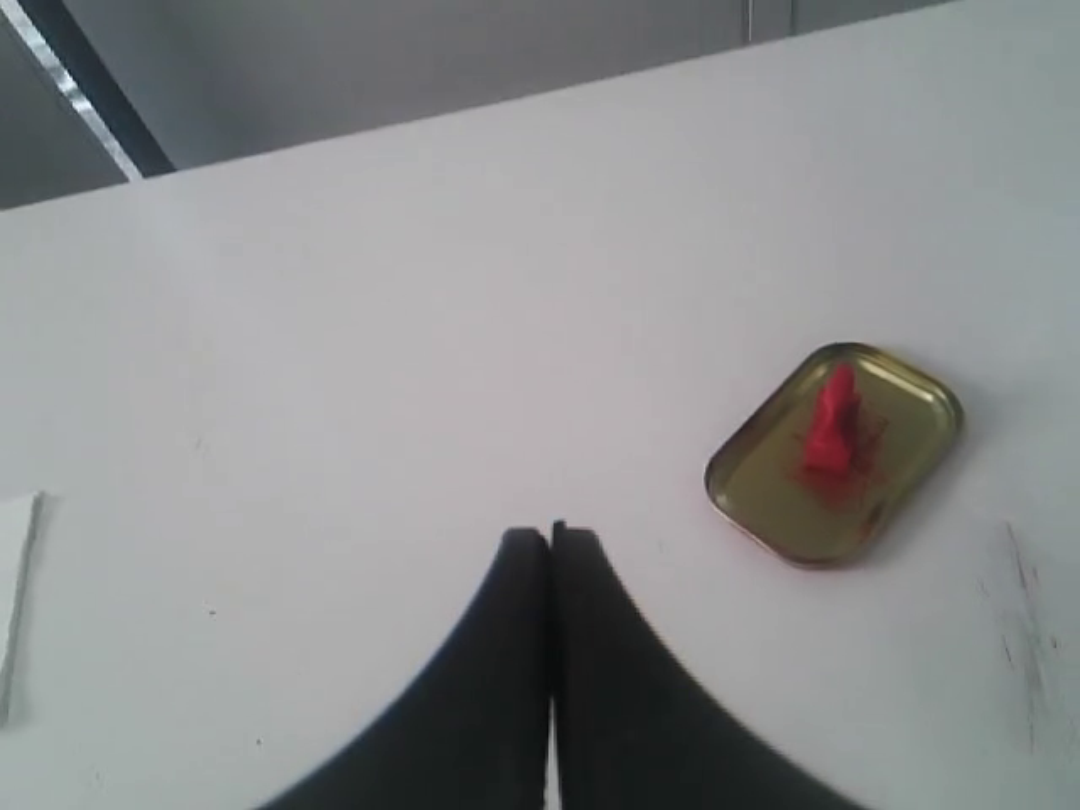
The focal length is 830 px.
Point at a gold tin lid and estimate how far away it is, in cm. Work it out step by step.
Location: (815, 518)
Edge pixels: (770, 398), (900, 505)
Apparent size = sqrt((900 - 770)**2 + (505 - 398)**2) = 168 px
Actual size ~ 8.4 cm
Distance = focal length * actual size / apparent size = 830 * 8.4 / 168 = 41.5 cm
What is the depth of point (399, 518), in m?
0.45
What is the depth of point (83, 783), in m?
0.39
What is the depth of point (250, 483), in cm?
48.4
